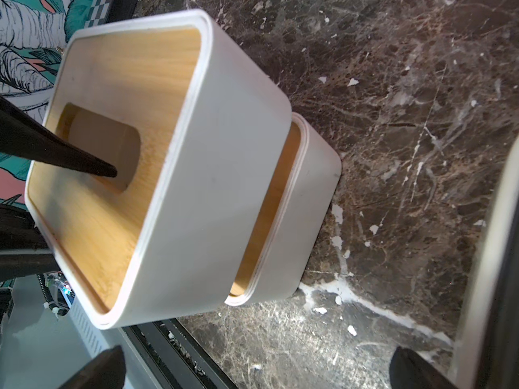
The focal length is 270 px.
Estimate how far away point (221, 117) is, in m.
0.10
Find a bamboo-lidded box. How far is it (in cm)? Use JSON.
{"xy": [165, 101], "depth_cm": 10.8}
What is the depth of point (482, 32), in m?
0.17
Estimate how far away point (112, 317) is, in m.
0.10
